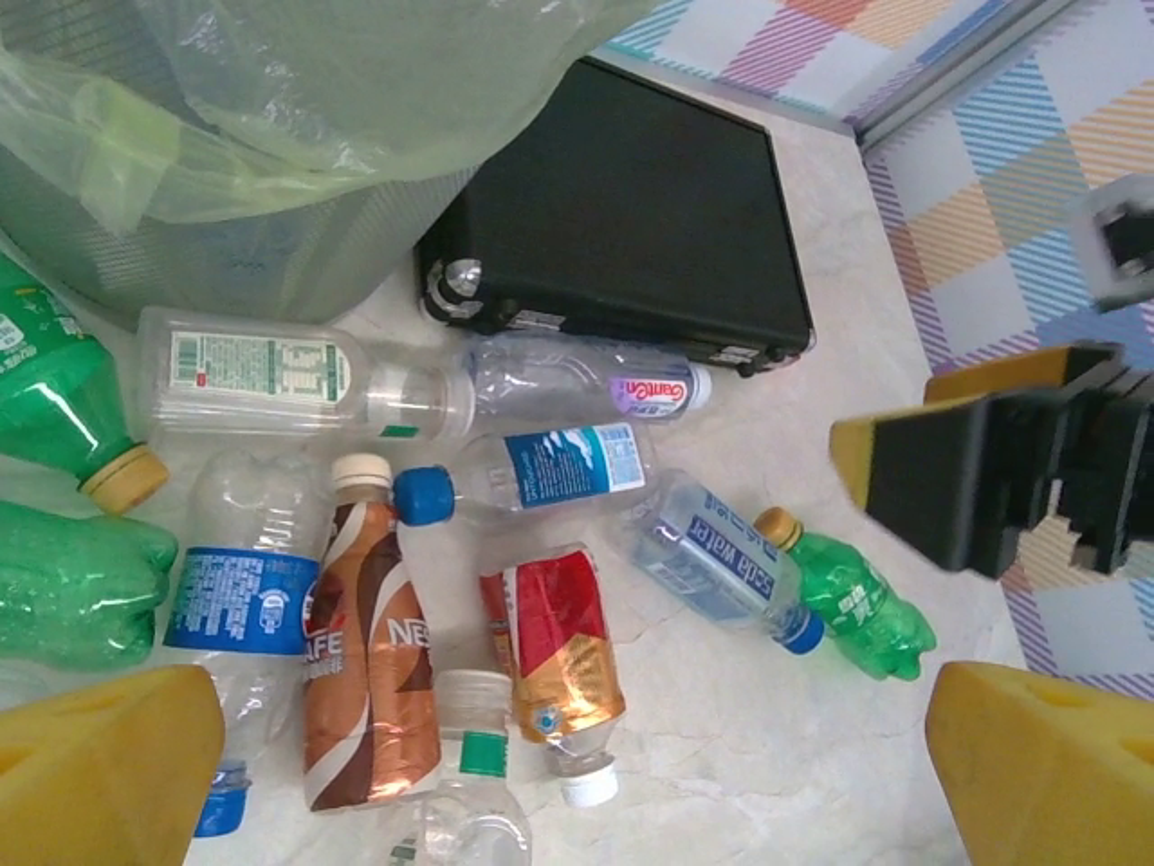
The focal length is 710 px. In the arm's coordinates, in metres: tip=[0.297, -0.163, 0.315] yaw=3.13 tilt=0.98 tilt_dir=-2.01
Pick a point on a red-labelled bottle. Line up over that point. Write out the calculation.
Red-labelled bottle: at (550, 650)
Spot straight below the gripper: (246, 725)
Offset right in the image ≈ 0.140 m
Offset up in the image ≈ 0.037 m
Image right, in the arm's axes = (cos(yaw), sin(yaw)) = (cos(3.13), sin(3.13)) = (-1.000, 0.012)
Image up, in the arm's axes = (-sin(yaw), cos(yaw)) = (-0.012, -1.000)
Move = offset right × image right + offset up × image up = 0.140 × (-1.000, 0.012) + 0.037 × (-0.012, -1.000) = (-0.140, -0.035) m
Goal = tip + move = (0.297, -0.163) + (-0.140, -0.035) = (0.157, -0.198) m
Distance to move = √((-0.140)² + (-0.035)²) = 0.144 m
Lined up already (within 0.02 m)? 0.144 ≥ 0.02, so no
